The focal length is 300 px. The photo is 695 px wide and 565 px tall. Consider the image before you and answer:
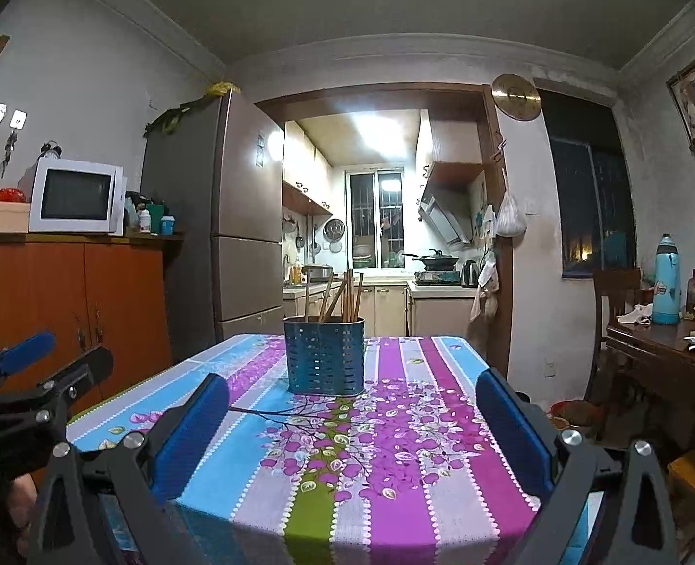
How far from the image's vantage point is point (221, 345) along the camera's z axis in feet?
2.879

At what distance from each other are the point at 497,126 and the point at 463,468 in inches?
72.77

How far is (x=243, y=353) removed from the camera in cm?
79.8

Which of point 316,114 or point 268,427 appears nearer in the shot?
point 268,427

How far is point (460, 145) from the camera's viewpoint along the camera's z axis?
180.9 centimetres

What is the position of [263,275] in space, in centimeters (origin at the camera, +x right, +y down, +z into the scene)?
(-41.4, -3.5, 144.1)

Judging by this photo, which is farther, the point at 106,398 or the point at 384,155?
the point at 384,155

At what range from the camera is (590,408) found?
124.4cm

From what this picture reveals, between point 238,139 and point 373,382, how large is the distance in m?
1.176

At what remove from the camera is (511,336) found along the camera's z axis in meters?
1.537

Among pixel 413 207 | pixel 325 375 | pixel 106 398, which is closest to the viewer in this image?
pixel 325 375

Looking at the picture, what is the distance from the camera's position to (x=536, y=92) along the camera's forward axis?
137.5 cm

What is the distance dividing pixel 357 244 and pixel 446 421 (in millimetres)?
3658

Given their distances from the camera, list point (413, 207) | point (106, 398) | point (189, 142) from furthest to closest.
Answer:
1. point (413, 207)
2. point (189, 142)
3. point (106, 398)

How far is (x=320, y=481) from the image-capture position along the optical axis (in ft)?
0.943

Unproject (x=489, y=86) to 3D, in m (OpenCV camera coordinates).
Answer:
(0.899, -1.271, 1.473)

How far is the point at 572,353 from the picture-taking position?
147.7 cm

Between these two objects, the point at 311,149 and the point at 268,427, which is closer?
the point at 268,427

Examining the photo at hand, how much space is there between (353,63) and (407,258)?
8.504 ft

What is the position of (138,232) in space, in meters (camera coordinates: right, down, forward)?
(-0.786, -0.193, 0.925)

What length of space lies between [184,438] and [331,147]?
3.517 meters

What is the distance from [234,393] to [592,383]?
2.049m

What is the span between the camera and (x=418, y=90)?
157.0cm
